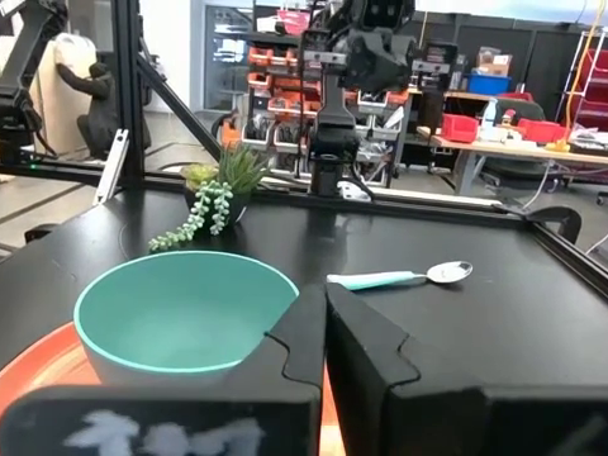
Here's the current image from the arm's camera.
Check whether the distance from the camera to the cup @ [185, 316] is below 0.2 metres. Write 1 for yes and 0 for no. 0
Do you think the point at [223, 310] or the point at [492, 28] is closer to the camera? point at [223, 310]
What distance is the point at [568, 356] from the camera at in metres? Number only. 0.409
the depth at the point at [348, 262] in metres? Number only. 0.550
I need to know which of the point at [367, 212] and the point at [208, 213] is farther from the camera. point at [367, 212]
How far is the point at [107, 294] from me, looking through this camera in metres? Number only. 0.288
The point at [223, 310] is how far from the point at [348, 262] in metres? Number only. 0.249
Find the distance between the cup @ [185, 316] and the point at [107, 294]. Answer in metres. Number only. 0.066
